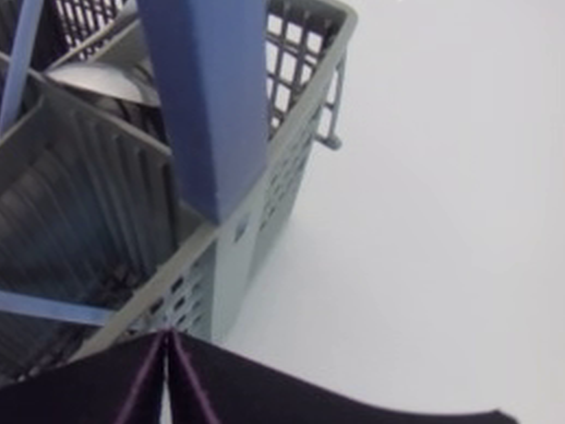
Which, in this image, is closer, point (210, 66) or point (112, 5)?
point (210, 66)

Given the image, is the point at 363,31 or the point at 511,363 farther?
the point at 363,31

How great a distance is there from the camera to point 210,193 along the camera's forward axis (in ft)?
0.322

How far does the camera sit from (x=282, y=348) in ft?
0.682

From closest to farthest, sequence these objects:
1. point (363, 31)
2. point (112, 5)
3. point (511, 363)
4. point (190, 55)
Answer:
point (190, 55) < point (112, 5) < point (511, 363) < point (363, 31)

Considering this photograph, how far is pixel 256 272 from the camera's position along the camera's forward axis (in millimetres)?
223

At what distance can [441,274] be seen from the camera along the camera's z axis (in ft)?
0.772

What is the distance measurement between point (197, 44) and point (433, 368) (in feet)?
0.622

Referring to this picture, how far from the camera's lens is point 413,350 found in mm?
214

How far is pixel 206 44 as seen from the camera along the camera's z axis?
0.229 ft

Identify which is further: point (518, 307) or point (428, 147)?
point (428, 147)

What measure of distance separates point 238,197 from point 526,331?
0.192 meters

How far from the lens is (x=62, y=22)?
20.9 centimetres

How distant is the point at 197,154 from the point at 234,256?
0.040 meters

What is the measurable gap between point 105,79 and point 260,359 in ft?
0.430

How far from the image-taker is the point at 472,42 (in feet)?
1.083

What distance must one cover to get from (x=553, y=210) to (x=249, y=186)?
231 mm

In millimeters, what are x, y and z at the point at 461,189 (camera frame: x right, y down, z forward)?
(100, -12, 262)

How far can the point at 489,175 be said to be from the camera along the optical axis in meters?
0.270

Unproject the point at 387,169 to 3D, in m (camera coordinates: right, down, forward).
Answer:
(0.057, -0.022, 0.262)

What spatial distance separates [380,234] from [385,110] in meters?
0.082

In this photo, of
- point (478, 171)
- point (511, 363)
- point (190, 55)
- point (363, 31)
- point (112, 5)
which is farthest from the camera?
point (363, 31)

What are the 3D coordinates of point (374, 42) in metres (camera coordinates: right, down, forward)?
(0.064, -0.110, 0.314)
